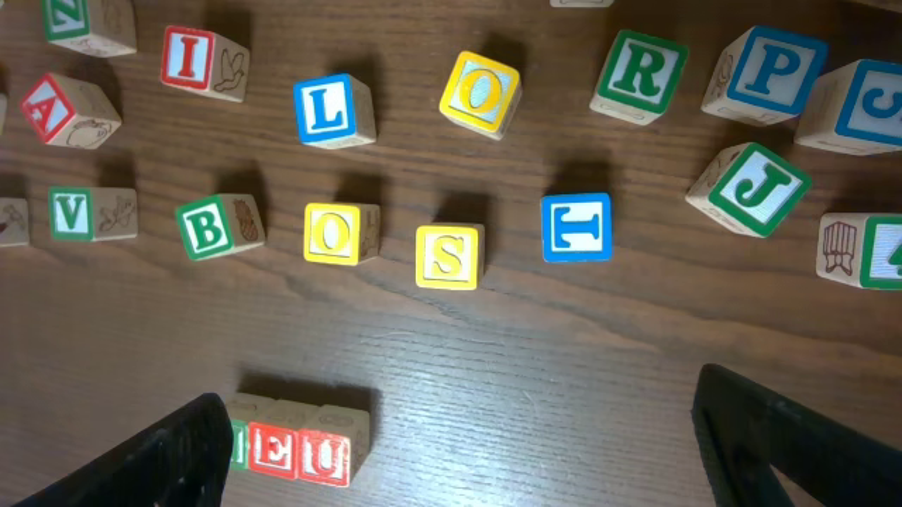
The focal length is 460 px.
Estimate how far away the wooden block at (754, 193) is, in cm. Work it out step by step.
Actual size ~ 3.8 cm
Endpoints: (710, 164), (786, 214)
Apparent size = sqrt((786 - 710)**2 + (214 - 164)**2) = 91 px
Distance from the camera = focal length * actual size / apparent size = 460 * 3.8 / 91 = 19.2 cm
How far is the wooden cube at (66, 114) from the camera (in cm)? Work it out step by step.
Actual size ~ 4.2 cm
Endpoints: (41, 137), (98, 88)
Apparent size = sqrt((98 - 41)**2 + (137 - 88)**2) = 75 px
Distance from the camera = focal length * actual size / apparent size = 460 * 4.2 / 75 = 25.8 cm
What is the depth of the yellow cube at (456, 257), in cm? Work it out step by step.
Actual size ~ 3.2 cm
Endpoints: (416, 257), (482, 257)
Apparent size = 482 - 416 = 66 px
Distance from the camera = focal length * actual size / apparent size = 460 * 3.2 / 66 = 22.3 cm
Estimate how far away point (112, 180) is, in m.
0.287
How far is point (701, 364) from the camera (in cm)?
23.1
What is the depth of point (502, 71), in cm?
20.5
